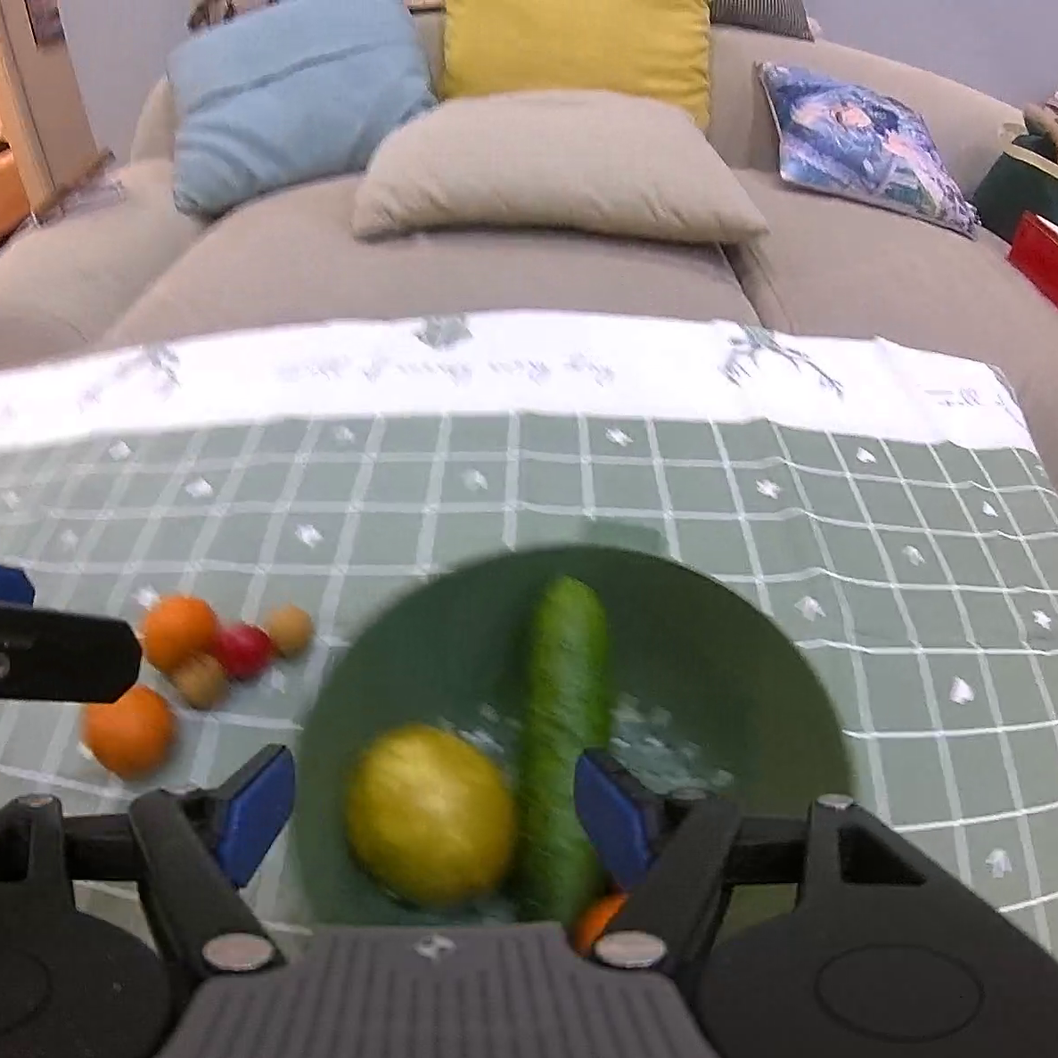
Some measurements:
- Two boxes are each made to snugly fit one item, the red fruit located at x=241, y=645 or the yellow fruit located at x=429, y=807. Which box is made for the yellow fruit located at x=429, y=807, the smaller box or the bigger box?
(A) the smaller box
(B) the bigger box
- B
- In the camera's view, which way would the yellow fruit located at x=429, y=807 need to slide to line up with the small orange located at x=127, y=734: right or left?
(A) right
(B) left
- B
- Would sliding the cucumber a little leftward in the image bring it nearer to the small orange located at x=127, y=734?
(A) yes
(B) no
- A
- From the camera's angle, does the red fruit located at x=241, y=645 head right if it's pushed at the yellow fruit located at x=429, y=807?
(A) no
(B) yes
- B
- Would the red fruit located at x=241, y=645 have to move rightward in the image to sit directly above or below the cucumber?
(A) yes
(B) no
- A
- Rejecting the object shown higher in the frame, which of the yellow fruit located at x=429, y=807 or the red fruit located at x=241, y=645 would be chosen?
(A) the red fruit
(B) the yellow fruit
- B
